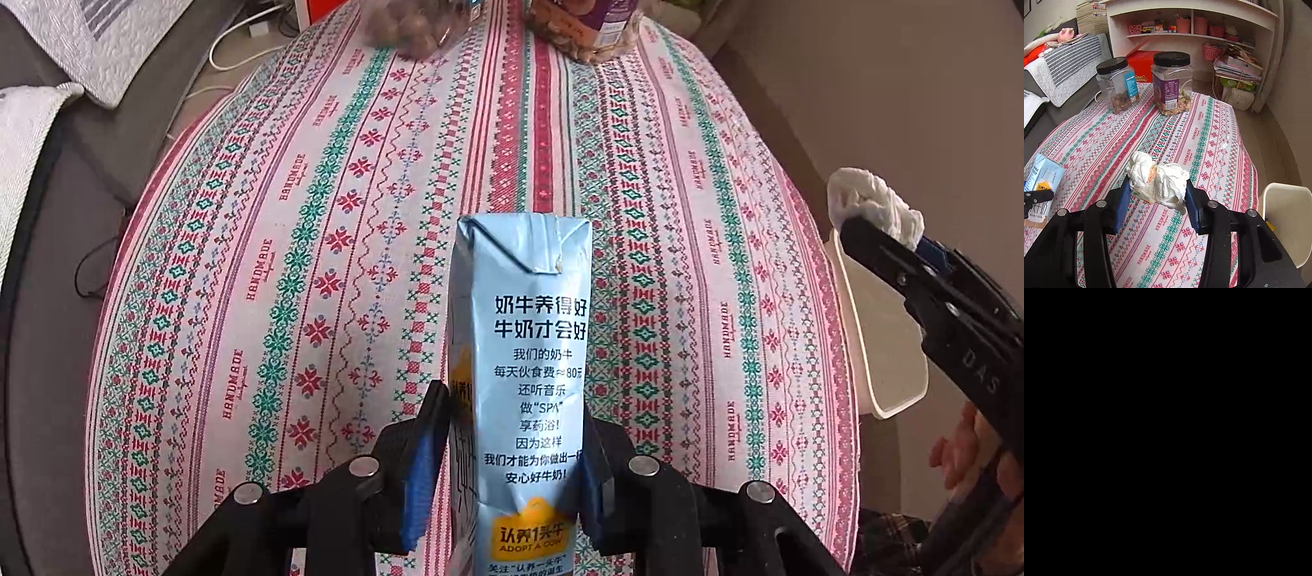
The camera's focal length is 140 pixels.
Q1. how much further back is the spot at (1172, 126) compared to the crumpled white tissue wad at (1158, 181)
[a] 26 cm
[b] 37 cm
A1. a

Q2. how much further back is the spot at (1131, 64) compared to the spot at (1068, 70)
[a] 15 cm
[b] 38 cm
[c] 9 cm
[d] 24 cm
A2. d

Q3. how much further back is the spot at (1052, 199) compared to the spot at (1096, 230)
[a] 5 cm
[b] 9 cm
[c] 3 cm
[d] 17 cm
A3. b

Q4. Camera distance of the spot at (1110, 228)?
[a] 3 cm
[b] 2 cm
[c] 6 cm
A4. c

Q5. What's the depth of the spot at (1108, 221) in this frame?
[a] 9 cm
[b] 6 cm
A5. b

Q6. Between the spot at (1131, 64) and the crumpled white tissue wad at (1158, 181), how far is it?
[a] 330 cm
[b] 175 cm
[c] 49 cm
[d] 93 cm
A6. d

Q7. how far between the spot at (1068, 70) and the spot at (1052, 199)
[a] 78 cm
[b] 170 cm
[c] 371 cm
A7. a

